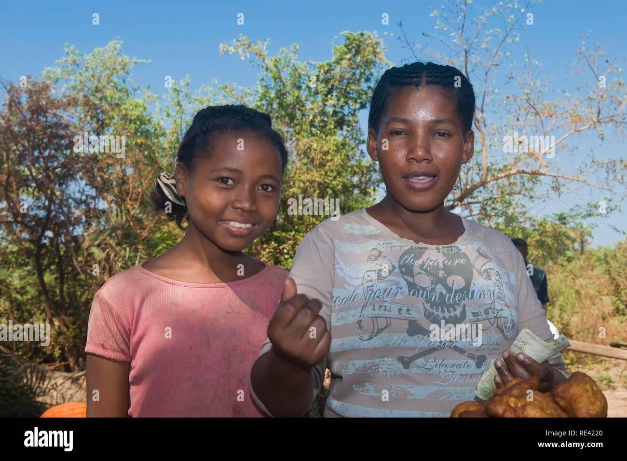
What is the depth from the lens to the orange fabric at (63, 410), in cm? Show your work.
Opposite edges: (41, 415), (86, 414)
Actual span across the line of sight ≈ 21.6 cm
Apparent span = √((86 − 41)² + (415 − 414)²) = 45 px
Focal length ≈ 600 px
Depth = focal length × actual span / apparent span = 600 × 21.6 / 45 = 288.0 cm
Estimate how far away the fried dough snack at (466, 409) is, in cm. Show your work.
Opposite edges: (450, 415), (486, 414)
Actual span across the line of sight ≈ 9.1 cm
Apparent span = √((486 − 450)² + (415 − 414)²) = 36 px
Depth = focal length × actual span / apparent span = 600 × 9.1 / 36 = 151.7 cm
